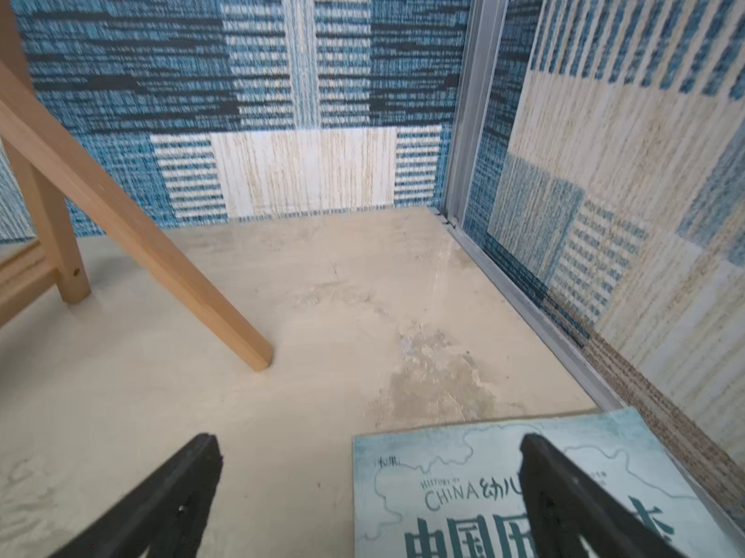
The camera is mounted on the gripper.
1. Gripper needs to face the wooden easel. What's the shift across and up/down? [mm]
157 to the left, 62 up
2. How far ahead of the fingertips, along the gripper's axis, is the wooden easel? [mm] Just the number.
97
